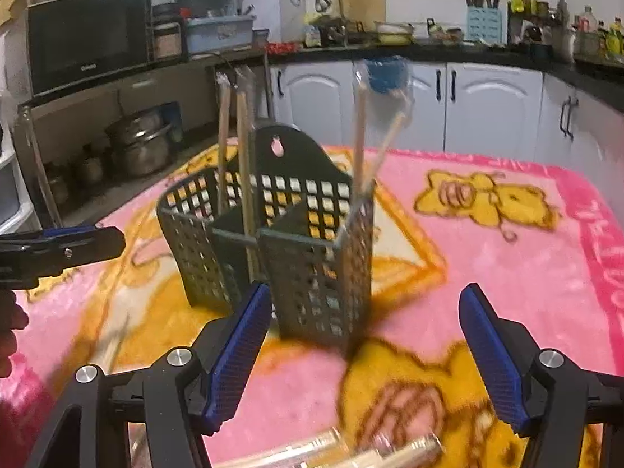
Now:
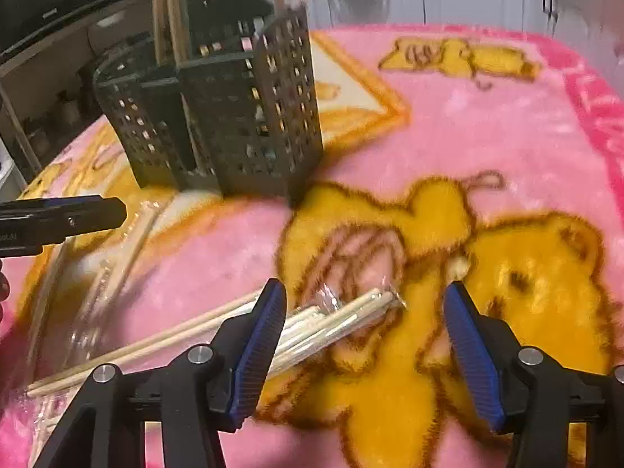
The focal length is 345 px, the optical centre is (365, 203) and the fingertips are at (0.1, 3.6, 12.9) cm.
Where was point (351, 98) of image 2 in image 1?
[392, 245]
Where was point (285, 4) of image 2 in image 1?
[363, 185]
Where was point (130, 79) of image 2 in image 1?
[200, 220]
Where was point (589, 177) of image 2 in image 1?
[594, 337]
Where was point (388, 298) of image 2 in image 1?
[432, 446]
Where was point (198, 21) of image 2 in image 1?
[266, 167]
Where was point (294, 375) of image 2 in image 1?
out of view
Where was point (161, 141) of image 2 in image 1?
[224, 280]
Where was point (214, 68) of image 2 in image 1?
[297, 244]
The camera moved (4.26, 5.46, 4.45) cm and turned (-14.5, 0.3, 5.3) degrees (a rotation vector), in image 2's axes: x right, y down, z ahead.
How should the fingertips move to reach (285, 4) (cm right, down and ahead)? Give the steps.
In image 1: (363, 185)
Lens distortion: too large to triangulate
Depth ≈ 18.6 cm
Right of the camera ≈ -5.0 cm
Down from the camera ≈ -12.4 cm
Offset = (right, down, depth) - fingertips = (-5.0, -12.4, 18.6) - (0.1, 3.6, 12.9) = (-5.1, -16.0, 5.7) cm
Between the fingers? no
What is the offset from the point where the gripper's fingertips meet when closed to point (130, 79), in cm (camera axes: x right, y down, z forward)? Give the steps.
In image 1: (200, 220)
Lens distortion: too large to triangulate
Depth ≈ 19.6 cm
Right of the camera ≈ -17.0 cm
Down from the camera ≈ -9.0 cm
Offset = (right, down, depth) - fingertips = (-17.0, -9.0, 19.6) - (0.1, 3.6, 12.9) = (-17.1, -12.6, 6.7) cm
Between the fingers? no
